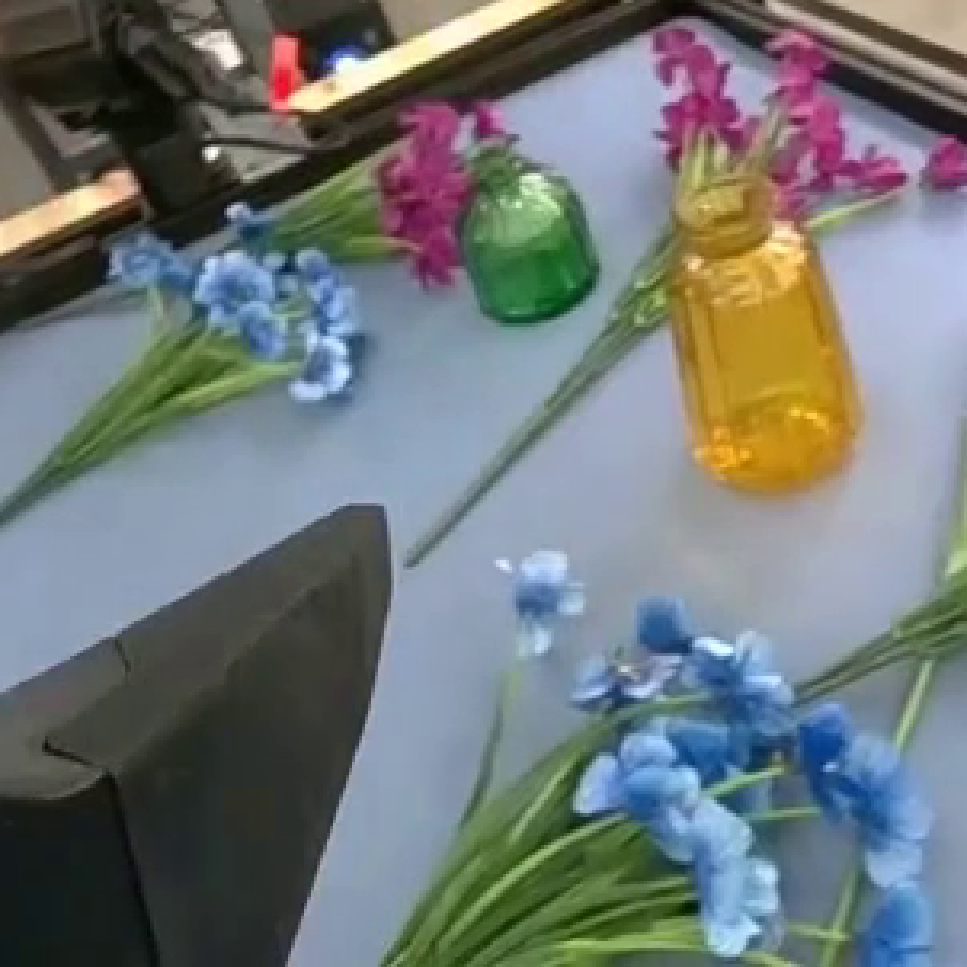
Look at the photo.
(1) If a hook dragged the yellow vase horizontally until it lined up with the picture's centre, would it move right or left?
Solution: left
(2) Which half of the picture would contain the yellow vase, left or right, after a flip that keeps the top and bottom edges where they are?
Solution: left
